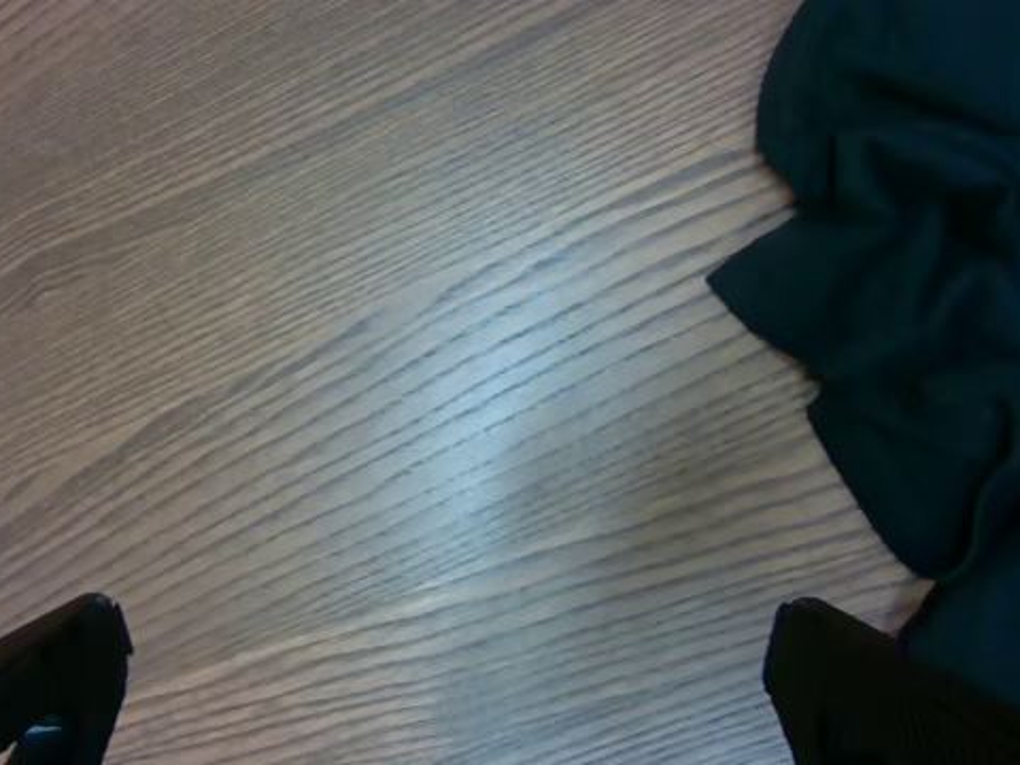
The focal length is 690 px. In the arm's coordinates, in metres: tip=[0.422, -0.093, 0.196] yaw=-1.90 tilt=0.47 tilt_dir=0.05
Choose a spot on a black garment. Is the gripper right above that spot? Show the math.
Black garment: pixel (936, 285)
Spot straight below the gripper: (534, 463)
Offset right in the picture ≈ 0.143 m
Offset up in the picture ≈ 0.071 m
Picture right, in the arm's axes = (cos(yaw), sin(yaw)) = (cos(-1.90), sin(-1.90)) = (-0.323, -0.946)
Picture up, in the arm's axes = (-sin(yaw), cos(yaw)) = (0.946, -0.323)
Move = offset right × picture right + offset up × picture up = 0.143 × (-0.323, -0.946) + 0.071 × (0.946, -0.323) = (0.021, -0.158) m
Target = tip + move = (0.422, -0.093) + (0.021, -0.158) = (0.443, -0.251) m
Length of the move = √(0.021² + (-0.158)²) = 0.159 m
Lined up (within 0.02 m)? 0.159 ≥ 0.02, so no
